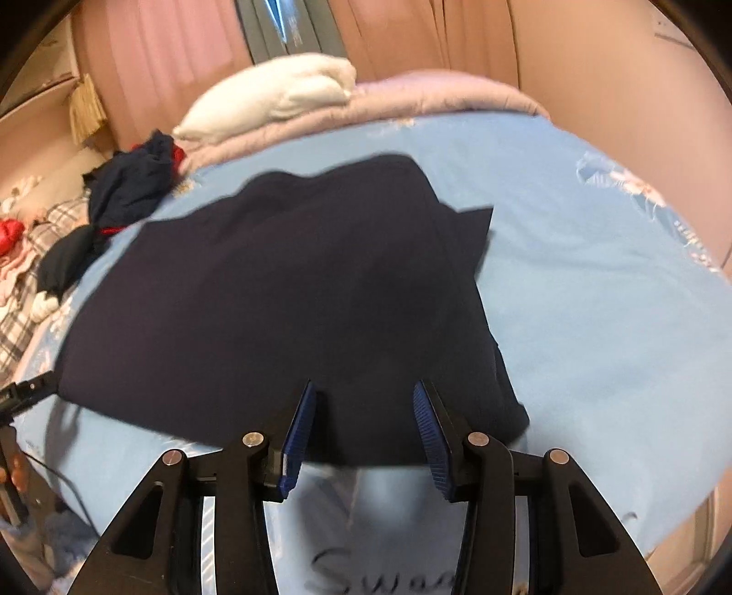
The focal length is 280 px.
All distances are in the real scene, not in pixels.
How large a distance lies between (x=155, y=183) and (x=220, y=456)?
834mm

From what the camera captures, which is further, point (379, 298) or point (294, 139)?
point (294, 139)

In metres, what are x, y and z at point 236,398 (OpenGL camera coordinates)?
(-0.089, -0.059, -0.173)

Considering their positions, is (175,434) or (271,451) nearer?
(271,451)

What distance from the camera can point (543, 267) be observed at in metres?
0.197

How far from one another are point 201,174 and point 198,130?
152 mm

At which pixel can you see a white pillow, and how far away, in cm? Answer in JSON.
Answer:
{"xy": [275, 96], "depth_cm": 55.3}

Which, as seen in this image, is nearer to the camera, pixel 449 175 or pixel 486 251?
pixel 486 251

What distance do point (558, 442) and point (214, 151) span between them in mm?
939

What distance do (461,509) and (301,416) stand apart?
0.099 metres

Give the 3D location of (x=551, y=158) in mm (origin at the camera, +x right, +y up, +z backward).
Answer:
(303, 251, -329)

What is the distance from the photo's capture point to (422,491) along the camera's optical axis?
125mm

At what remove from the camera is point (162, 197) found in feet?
2.026

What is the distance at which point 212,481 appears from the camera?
0.070 m

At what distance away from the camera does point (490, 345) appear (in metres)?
0.158

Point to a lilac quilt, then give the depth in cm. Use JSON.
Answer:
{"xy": [412, 99], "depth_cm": 56.6}

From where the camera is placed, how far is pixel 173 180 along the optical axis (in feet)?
2.054

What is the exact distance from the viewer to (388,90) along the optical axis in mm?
602

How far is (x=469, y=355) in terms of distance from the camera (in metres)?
0.156
